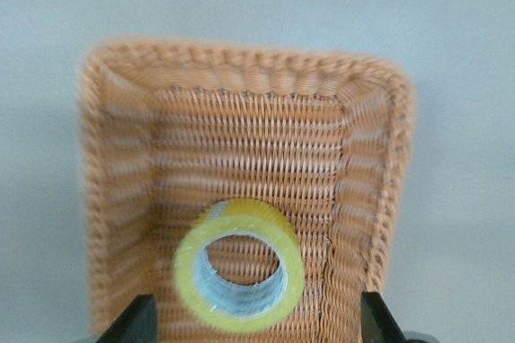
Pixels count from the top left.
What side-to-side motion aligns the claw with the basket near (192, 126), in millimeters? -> left by 66 mm
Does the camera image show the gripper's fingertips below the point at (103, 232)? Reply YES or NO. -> YES
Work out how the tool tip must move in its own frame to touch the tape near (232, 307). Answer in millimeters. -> left by 32 mm, down by 78 mm and forward by 138 mm
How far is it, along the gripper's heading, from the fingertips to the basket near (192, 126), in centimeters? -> roughly 15.1 cm
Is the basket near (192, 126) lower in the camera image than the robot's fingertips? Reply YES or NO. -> NO
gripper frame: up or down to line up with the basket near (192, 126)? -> up
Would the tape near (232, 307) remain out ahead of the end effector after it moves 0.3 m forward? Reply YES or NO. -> NO
